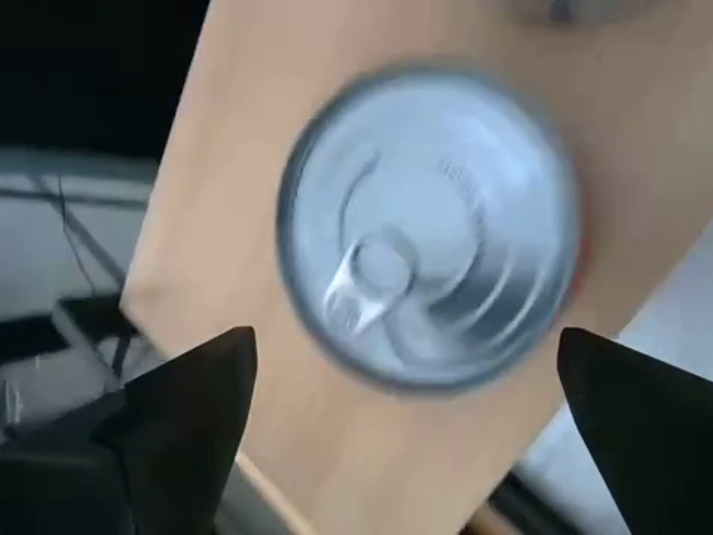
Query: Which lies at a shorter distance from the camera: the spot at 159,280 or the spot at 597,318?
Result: The spot at 597,318
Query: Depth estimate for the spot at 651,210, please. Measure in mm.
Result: Roughly 121 mm
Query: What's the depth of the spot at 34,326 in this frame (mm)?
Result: Roughly 1499 mm
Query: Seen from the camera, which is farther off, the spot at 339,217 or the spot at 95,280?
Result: The spot at 95,280
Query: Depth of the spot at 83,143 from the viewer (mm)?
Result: Roughly 1063 mm
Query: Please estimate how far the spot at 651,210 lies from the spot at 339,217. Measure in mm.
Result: Roughly 83 mm
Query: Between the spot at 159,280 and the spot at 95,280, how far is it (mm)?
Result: Roughly 2168 mm
